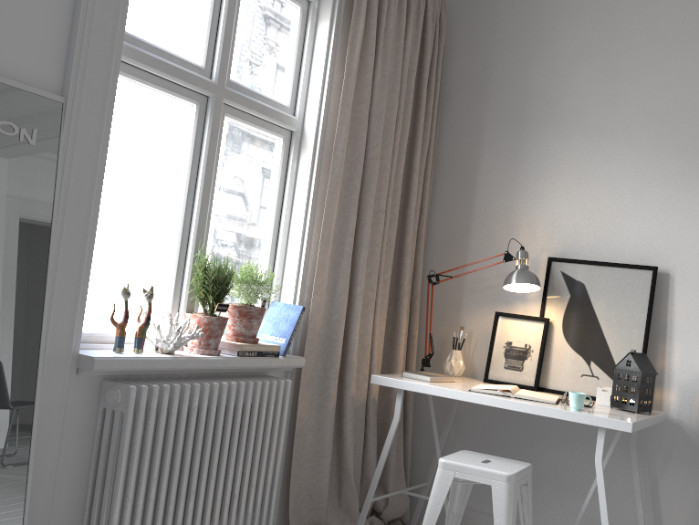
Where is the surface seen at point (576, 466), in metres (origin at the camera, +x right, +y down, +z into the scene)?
(1.02, 0.92, 3.58)

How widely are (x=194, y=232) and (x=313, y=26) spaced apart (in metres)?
1.09

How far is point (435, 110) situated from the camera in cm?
404

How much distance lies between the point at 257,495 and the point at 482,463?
86 centimetres

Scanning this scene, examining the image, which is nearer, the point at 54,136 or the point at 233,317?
the point at 54,136

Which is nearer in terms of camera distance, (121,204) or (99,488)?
(99,488)

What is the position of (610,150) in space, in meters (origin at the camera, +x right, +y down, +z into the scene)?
(1.19, -0.51, 3.65)

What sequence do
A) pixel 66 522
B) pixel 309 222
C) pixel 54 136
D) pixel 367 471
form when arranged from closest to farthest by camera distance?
pixel 54 136
pixel 66 522
pixel 309 222
pixel 367 471

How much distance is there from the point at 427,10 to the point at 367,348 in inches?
65.7

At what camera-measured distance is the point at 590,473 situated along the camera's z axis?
355 cm

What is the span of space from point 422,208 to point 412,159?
27 centimetres

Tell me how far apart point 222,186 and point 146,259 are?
18.0 inches

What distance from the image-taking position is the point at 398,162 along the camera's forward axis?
3.81m

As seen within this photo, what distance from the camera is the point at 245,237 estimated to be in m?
3.28

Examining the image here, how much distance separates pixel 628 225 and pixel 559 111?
0.65 metres

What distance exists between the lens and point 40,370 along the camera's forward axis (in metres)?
2.29

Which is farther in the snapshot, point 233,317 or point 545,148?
point 545,148

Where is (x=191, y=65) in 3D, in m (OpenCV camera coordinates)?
(-0.56, -0.70, 2.91)

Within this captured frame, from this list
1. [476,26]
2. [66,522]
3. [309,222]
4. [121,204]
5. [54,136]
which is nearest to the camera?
[54,136]

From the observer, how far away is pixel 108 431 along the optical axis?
2547 millimetres

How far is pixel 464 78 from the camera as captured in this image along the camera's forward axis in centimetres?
408

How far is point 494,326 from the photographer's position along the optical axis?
148 inches

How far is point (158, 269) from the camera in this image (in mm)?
2900
